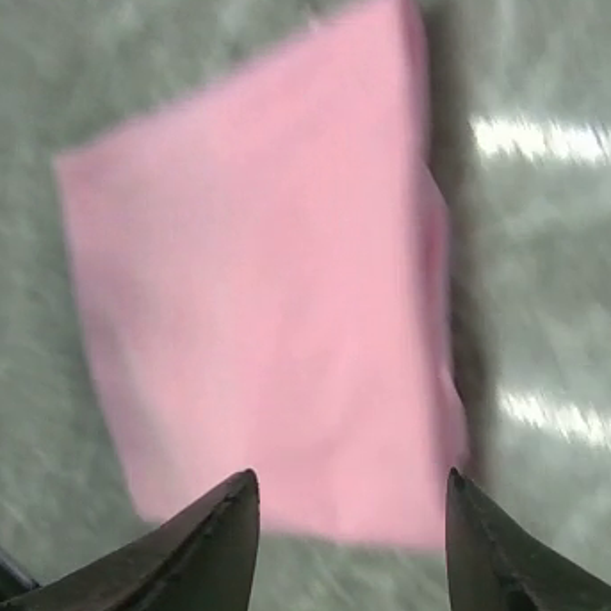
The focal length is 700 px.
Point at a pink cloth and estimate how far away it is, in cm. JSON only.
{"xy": [259, 221], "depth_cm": 31.4}
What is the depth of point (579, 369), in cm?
24.2
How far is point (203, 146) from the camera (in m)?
0.330
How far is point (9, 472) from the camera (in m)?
0.572
